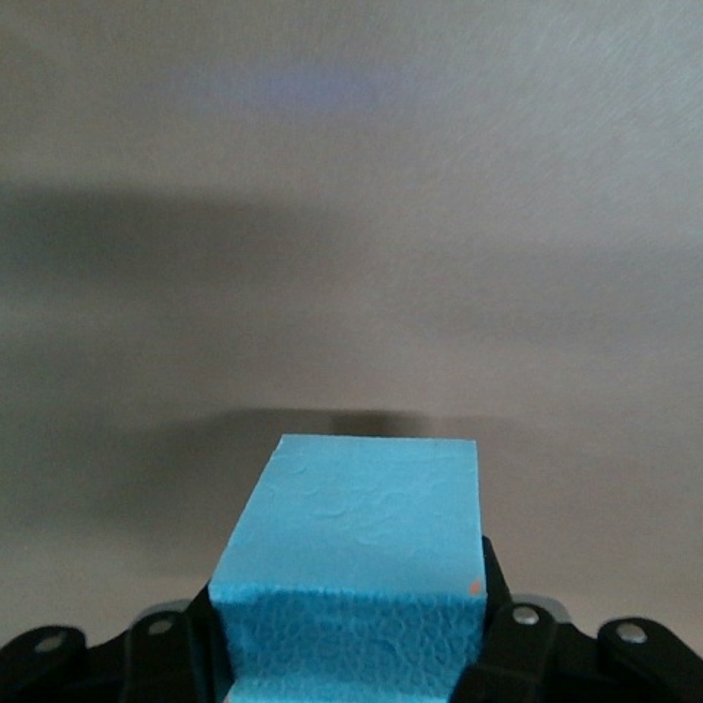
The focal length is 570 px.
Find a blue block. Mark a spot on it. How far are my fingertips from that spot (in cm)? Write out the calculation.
Where the fingertips would meet: pixel (364, 560), depth: about 16.4 cm
Blue block: pixel (347, 589), depth: about 11.9 cm
Forward = object depth - fingertip depth = 11.9 - 16.4 = -4.5 cm
Right of the fingertips: about -0.1 cm
Down from the fingertips: about -1.0 cm
Total distance = sqrt(forward^2 + right^2 + down^2) = sqrt((-4.5)^2 + (-0.1)^2 + (-1.0)^2) = 4.6 cm
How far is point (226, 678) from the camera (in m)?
0.12
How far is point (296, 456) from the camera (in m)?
0.17
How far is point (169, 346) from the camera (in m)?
0.19
